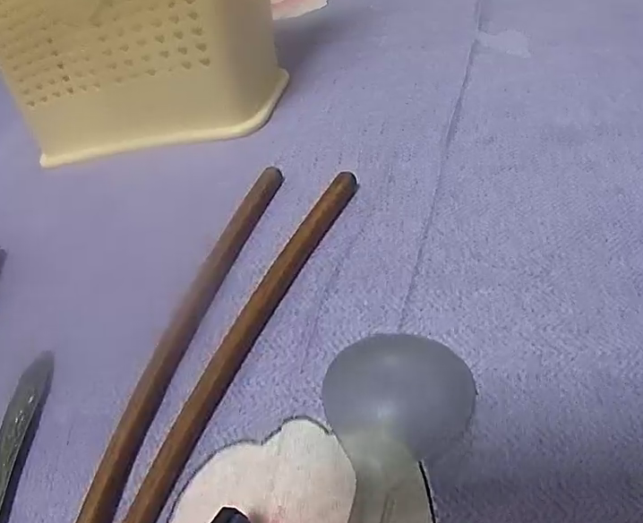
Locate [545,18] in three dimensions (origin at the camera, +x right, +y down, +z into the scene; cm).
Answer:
(12.4, -15.3, 29.1)

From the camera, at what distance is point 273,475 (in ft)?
0.411

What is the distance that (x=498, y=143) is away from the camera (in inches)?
7.98

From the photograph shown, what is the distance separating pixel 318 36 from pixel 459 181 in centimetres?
17.0

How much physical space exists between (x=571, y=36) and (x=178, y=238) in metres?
0.232

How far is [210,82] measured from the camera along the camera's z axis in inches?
8.88

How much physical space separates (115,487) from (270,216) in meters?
0.104

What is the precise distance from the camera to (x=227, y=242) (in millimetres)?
184

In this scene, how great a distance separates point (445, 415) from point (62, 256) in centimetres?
16.4

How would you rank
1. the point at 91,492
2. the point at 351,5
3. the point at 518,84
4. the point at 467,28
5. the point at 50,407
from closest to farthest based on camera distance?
the point at 91,492 < the point at 50,407 < the point at 518,84 < the point at 467,28 < the point at 351,5

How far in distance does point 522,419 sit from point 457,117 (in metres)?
0.139

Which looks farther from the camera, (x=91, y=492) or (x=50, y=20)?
(x=50, y=20)

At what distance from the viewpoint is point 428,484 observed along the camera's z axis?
116 millimetres

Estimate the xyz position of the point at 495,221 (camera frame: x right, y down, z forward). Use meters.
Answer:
(0.055, -0.014, 0.171)

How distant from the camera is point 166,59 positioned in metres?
0.219

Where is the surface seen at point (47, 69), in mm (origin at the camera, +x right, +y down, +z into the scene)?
(-134, -94, 229)

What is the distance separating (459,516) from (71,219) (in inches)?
7.80

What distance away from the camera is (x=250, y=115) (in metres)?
0.242

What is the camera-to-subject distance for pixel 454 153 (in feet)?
0.664

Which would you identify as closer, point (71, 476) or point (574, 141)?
point (71, 476)

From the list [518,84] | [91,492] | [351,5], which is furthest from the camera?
[351,5]

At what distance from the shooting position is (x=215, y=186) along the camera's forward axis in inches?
8.50

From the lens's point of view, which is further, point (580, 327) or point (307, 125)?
point (307, 125)
